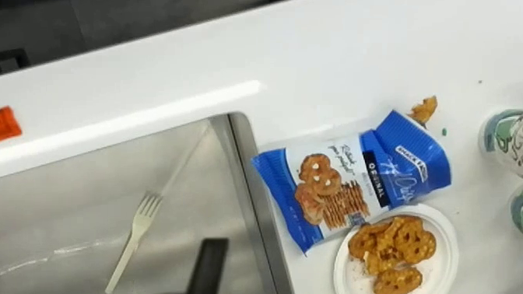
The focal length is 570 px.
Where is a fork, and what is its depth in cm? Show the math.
Location: (150, 204)
Endpoints: (105, 293), (155, 193)
Size in the image = sqrt((155 - 105)^2 + (293 - 193)^2) = 112 px
Actual size ≈ 15.5 cm
Depth = focal length * actual size / size in the image = 570 * 15.5 / 112 = 78.9 cm
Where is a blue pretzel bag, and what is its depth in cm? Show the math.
Location: (341, 178)
Endpoints: (278, 204), (429, 134)
Size in the image = sqrt((429 - 278)^2 + (204 - 134)^2) = 166 px
Actual size ≈ 16.1 cm
Depth = focal length * actual size / size in the image = 570 * 16.1 / 166 = 55.3 cm
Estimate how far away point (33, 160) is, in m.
0.519
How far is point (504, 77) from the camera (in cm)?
62.1
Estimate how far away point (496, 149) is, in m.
0.610
